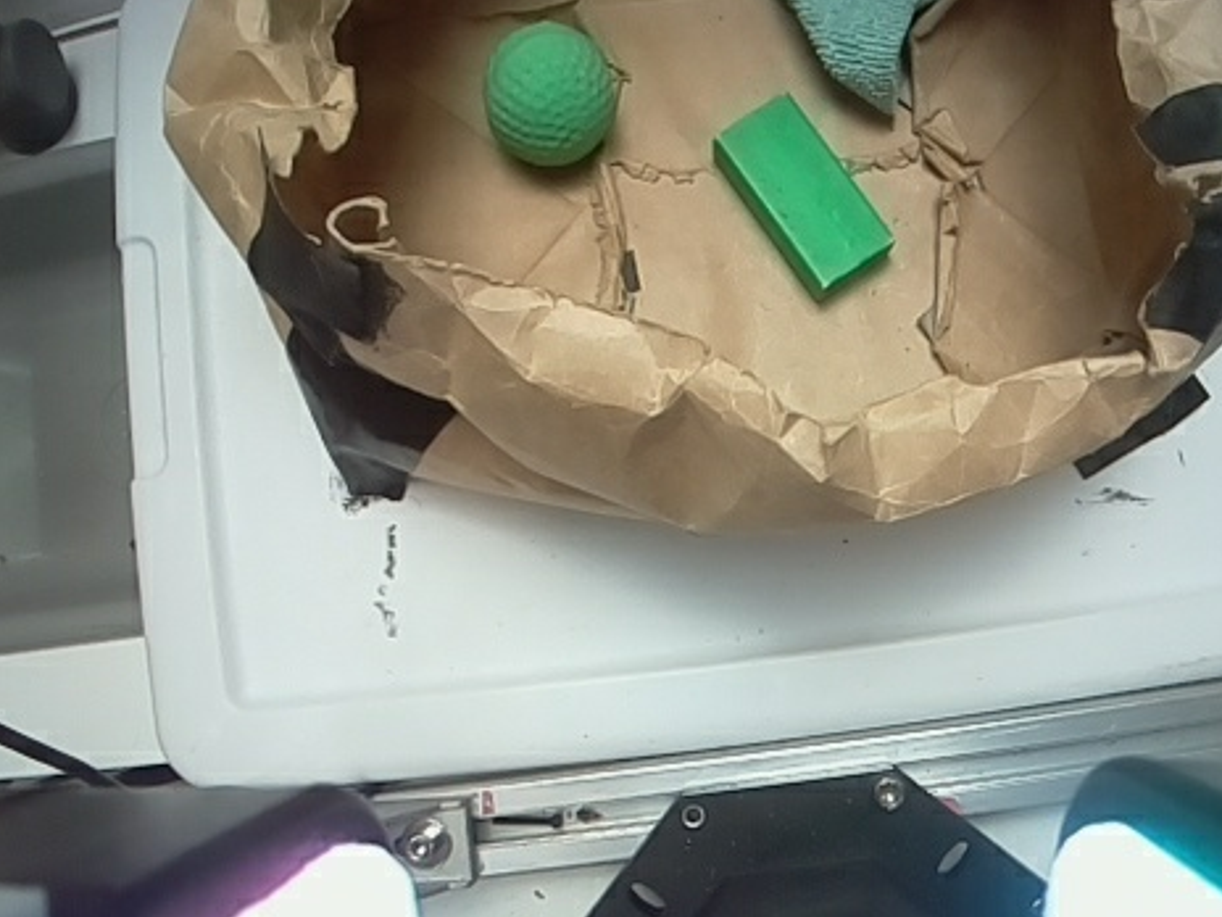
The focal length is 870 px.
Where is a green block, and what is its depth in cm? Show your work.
Position in the image: (804, 196)
Edge pixels: (745, 117), (860, 275)
Size in the image = √((860 − 745)² + (275 − 117)²) = 195 px
True size ≈ 6.3 cm
Distance from the camera = focal length × true size ÷ size in the image = 870 × 6.3 ÷ 195 = 28.1 cm
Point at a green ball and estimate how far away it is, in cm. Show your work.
Position in the image: (546, 93)
Edge pixels: (553, 19), (553, 169)
Size in the image = 169 − 19 = 150 px
True size ≈ 4.4 cm
Distance from the camera = focal length × true size ÷ size in the image = 870 × 4.4 ÷ 150 = 25.5 cm
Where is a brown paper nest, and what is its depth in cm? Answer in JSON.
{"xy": [746, 417], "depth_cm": 16.4}
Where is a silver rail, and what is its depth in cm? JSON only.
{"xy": [1009, 754], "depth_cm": 27.3}
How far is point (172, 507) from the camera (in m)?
0.287
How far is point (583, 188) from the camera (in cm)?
28.7
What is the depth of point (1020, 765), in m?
0.273
